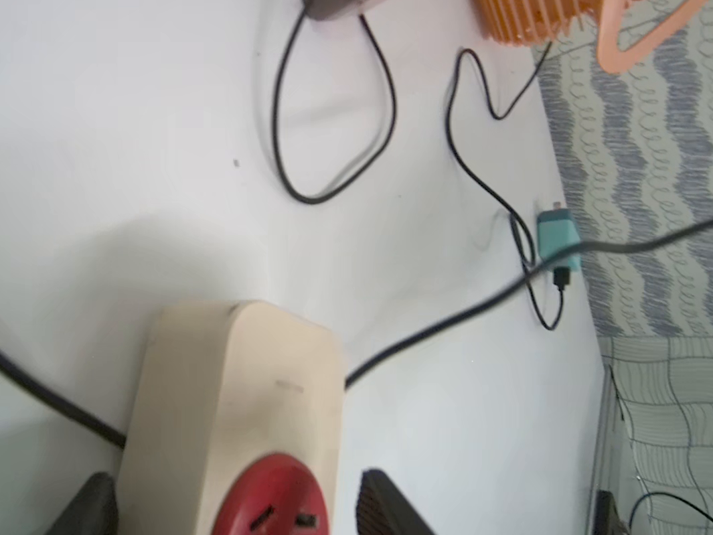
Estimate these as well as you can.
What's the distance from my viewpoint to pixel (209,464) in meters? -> 0.081 meters
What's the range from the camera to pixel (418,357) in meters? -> 0.230 meters
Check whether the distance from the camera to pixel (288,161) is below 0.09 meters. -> no
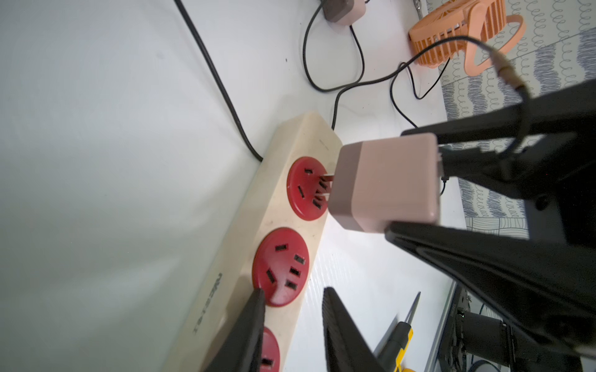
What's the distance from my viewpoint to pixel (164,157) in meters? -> 0.101 meters
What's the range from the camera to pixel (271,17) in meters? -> 0.157 meters
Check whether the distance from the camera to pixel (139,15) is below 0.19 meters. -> yes
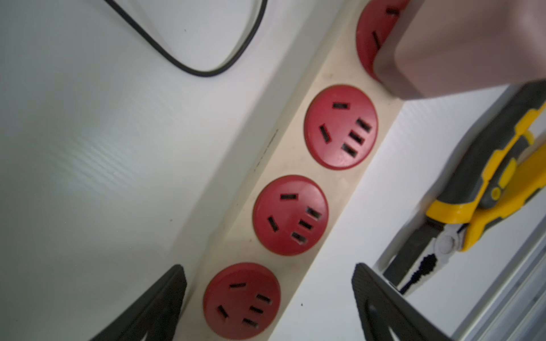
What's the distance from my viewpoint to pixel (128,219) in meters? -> 0.102 meters
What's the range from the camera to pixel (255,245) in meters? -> 0.087 meters
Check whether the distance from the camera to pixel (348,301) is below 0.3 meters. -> yes
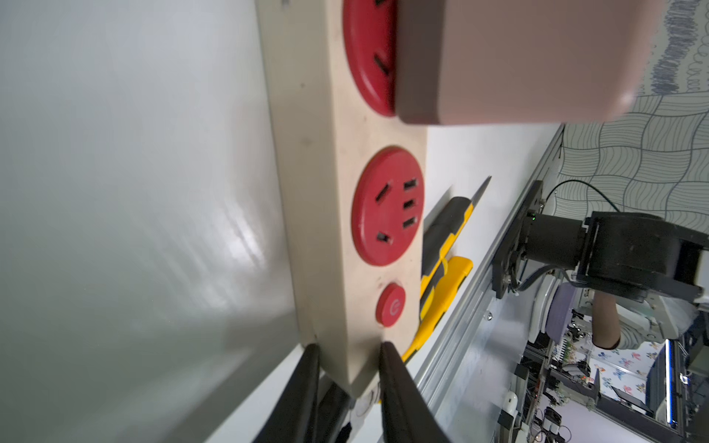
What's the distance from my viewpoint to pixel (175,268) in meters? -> 0.064 meters
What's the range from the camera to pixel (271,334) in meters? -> 0.090 meters
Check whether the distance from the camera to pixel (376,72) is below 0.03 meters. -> no
